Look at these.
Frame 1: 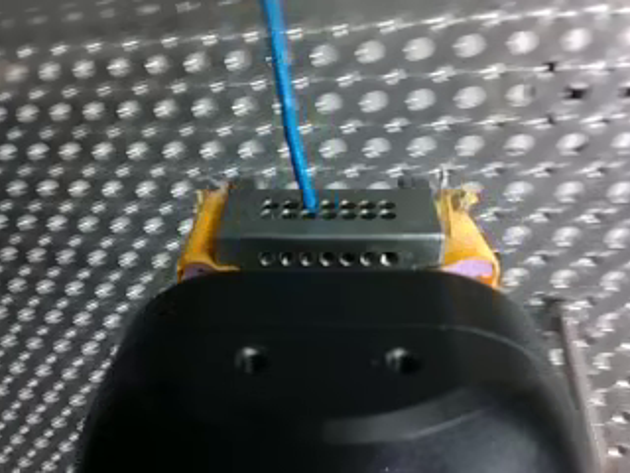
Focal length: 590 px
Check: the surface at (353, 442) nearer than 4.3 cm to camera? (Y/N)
N
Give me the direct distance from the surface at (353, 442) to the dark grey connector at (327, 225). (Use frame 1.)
5.5 cm
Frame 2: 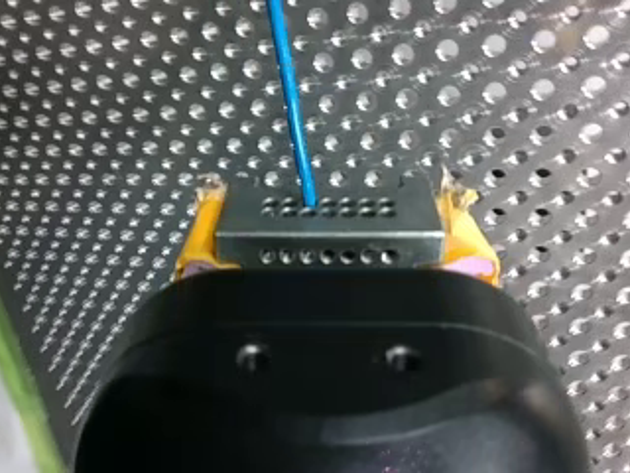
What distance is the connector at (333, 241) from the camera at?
11.1 cm
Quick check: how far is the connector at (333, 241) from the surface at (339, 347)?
3.9 cm
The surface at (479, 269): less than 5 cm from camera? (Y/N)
N
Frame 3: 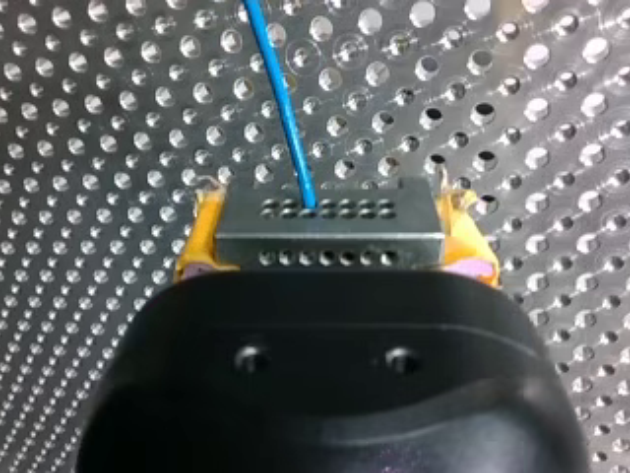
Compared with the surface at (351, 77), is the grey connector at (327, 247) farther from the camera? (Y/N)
N
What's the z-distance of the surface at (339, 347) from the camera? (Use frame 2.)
7.4 cm
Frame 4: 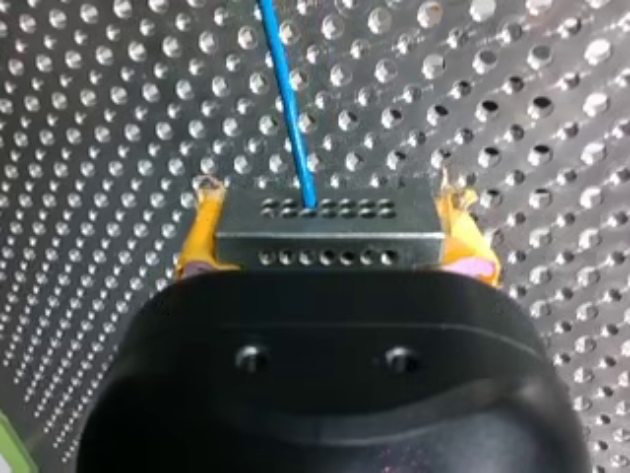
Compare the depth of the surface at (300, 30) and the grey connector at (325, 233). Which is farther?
The surface at (300, 30)
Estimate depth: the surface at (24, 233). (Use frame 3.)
34.7 cm
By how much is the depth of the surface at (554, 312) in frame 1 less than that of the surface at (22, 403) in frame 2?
29.1 cm
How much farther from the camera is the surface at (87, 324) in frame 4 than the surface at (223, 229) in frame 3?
31.0 cm
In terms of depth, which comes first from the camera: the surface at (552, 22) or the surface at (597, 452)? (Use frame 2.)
The surface at (552, 22)
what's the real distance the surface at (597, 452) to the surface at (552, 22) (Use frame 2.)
23.5 cm
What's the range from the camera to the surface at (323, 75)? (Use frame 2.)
29.3 cm
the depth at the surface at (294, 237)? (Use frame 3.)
11.0 cm
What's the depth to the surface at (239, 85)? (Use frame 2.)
31.6 cm
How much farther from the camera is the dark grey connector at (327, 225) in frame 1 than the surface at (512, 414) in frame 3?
4.6 cm
